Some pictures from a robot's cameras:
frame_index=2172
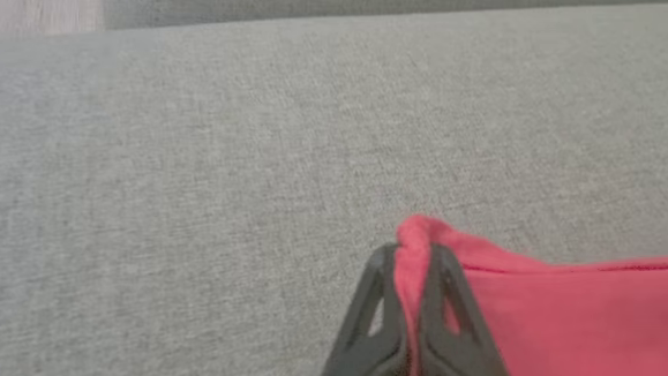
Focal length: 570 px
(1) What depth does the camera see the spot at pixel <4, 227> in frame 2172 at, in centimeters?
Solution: 17.0cm
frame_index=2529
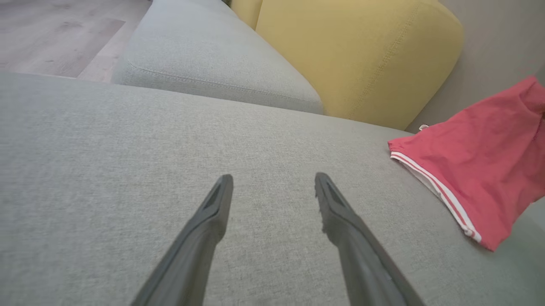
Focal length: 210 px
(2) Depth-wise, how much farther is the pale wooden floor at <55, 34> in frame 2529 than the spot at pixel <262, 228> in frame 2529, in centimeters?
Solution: 98.5cm
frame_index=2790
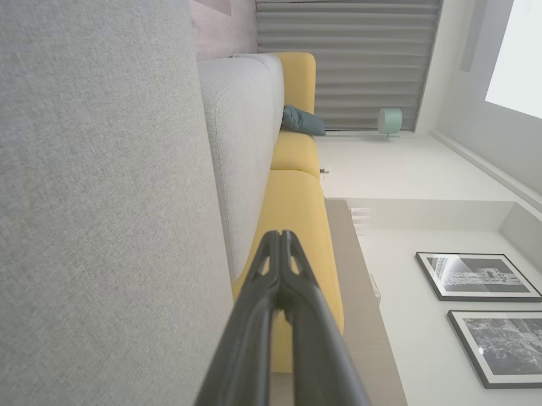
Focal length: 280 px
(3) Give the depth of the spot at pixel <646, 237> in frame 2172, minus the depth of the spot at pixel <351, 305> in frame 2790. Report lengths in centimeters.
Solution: -103.9cm
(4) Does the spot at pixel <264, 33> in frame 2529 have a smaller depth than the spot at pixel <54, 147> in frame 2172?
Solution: nope
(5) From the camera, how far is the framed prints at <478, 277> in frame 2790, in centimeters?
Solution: 166.2cm
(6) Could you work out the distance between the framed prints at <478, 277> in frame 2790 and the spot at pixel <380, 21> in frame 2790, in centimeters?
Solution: 304.6cm
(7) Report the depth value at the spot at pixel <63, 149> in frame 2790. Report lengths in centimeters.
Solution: 15.1cm
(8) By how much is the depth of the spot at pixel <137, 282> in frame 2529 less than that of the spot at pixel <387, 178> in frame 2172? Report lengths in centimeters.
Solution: 6.5cm
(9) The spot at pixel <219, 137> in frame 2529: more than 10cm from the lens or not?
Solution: yep
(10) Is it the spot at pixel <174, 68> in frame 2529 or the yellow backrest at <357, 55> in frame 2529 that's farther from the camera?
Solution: the yellow backrest at <357, 55> in frame 2529
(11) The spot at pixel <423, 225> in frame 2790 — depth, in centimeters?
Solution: 217.1cm
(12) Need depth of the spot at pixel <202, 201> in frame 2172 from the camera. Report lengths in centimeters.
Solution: 17.5cm
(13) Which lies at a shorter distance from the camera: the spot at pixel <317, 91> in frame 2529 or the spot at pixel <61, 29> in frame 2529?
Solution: the spot at pixel <317, 91> in frame 2529
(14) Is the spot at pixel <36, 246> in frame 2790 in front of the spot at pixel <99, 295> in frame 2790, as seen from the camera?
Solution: yep
